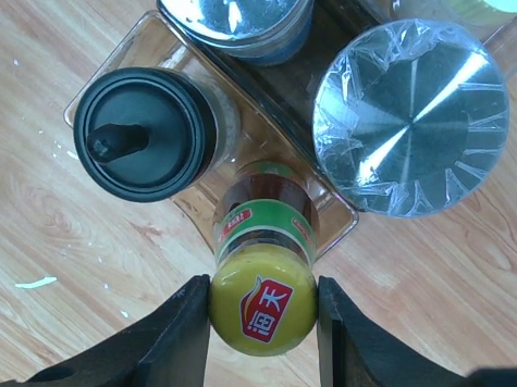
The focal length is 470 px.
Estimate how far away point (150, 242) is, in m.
0.346
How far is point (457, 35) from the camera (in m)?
0.153
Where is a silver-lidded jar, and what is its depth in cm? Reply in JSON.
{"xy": [410, 108], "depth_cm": 16.0}
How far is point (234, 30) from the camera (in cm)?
15.8
